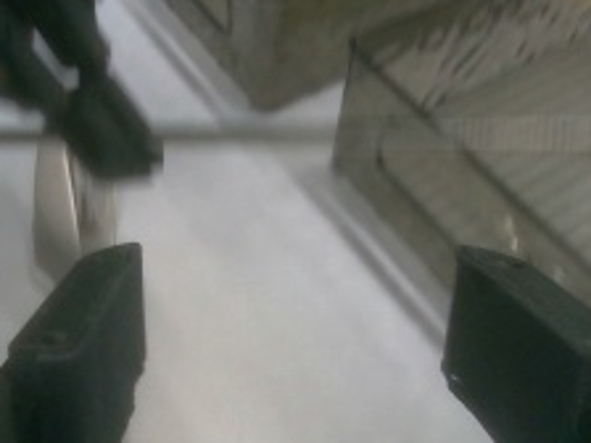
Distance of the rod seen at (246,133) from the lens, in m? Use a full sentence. The depth of the rod seen at (246,133) is 0.319 m.
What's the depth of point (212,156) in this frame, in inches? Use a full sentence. Point (212,156) sits 12.1 in from the camera.
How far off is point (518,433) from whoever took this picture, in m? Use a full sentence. The z-distance from the camera to point (518,433) is 0.085 m.
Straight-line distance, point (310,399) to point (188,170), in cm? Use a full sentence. The direct distance between point (310,399) and point (188,170) works out to 13.5 cm.
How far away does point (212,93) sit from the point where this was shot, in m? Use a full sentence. The depth of point (212,93) is 0.334 m.
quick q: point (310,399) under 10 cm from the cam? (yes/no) No.
